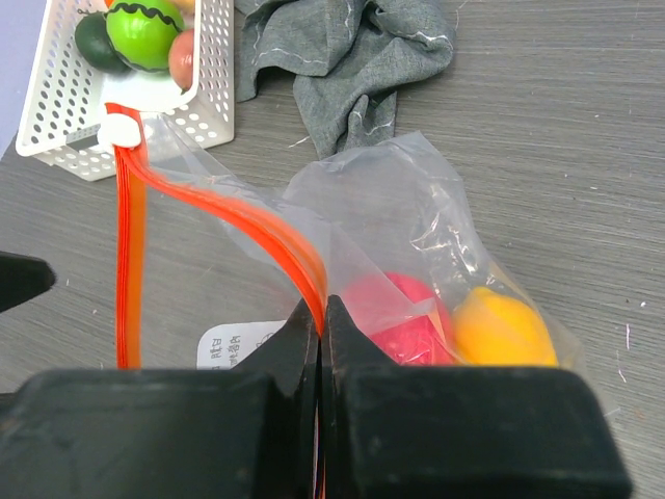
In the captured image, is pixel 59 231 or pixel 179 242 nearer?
pixel 179 242

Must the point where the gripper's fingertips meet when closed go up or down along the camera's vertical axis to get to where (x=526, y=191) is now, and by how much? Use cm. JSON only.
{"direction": "up", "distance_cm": 6.7}

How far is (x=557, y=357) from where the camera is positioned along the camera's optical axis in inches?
10.84

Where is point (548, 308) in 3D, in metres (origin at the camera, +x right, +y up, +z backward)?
(0.157, -0.038, -0.289)

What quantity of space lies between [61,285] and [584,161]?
20.09 inches

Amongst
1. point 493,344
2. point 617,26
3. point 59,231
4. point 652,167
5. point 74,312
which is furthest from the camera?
point 59,231

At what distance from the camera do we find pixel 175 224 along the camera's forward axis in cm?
41.4

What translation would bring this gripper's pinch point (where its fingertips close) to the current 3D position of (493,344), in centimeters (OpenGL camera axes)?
(10.3, -3.7, -9.8)

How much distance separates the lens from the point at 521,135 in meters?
0.336

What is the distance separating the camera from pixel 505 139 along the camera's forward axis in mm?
339

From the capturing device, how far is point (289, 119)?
41.4 centimetres

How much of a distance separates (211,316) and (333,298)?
25.5 cm

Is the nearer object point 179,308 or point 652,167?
point 652,167

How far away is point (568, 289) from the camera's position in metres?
0.288

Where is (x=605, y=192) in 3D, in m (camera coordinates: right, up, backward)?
(0.208, 0.046, -0.302)

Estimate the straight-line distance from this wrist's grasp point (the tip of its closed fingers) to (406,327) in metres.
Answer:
0.114

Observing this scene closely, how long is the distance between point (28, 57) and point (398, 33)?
1.802ft

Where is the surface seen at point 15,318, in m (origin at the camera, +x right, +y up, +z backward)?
(-0.339, -0.070, -0.438)

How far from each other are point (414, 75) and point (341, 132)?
0.079m

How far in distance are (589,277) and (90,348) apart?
0.437 meters

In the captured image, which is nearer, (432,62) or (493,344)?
(493,344)

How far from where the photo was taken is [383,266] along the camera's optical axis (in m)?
0.300

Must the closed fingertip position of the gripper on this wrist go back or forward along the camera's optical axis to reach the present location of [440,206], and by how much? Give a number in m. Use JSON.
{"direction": "forward", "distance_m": 0.167}

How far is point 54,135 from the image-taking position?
1.439 feet

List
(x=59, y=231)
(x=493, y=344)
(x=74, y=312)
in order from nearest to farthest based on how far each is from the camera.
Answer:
1. (x=493, y=344)
2. (x=74, y=312)
3. (x=59, y=231)

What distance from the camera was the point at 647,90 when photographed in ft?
1.039

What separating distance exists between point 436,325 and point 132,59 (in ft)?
1.396
